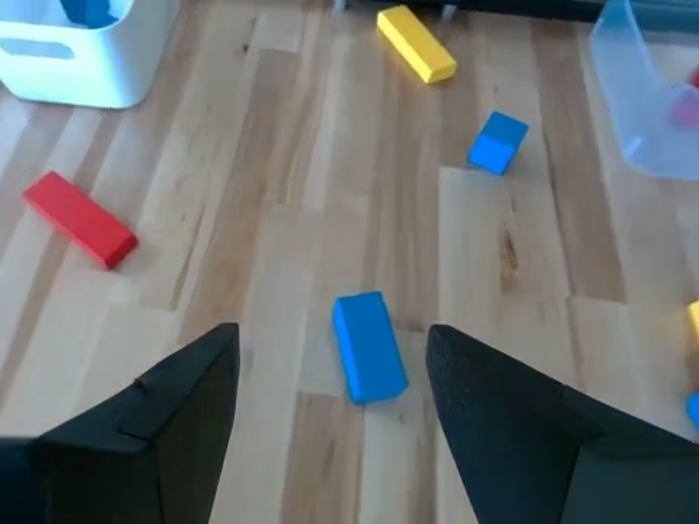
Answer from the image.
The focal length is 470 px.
The photo shows the blue block near (369, 345), relative to the white bin near (48, 58), on the right.
For the white bin near (48, 58) versus the blue block near (369, 345) in the camera frame, the vertical direction is up.
